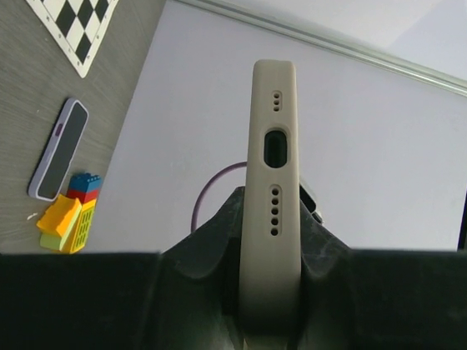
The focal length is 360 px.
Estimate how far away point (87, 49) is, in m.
0.544
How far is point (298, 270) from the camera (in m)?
0.064
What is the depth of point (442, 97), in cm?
102.4
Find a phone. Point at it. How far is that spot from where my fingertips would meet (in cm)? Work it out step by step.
Where the fingertips would meet: at (261, 195), depth ≈ 14.9 cm
Phone: at (54, 164), depth ≈ 51.8 cm
Ahead = object depth − fingertip depth = 51.8 − 14.9 = 36.9 cm
Right of the fingertips ≈ -30.8 cm
Down from the fingertips ≈ 0.1 cm
Straight-line distance = √(ahead² + right² + down²) = √(36.9² + (-30.8)² + 0.1²) = 48.1 cm
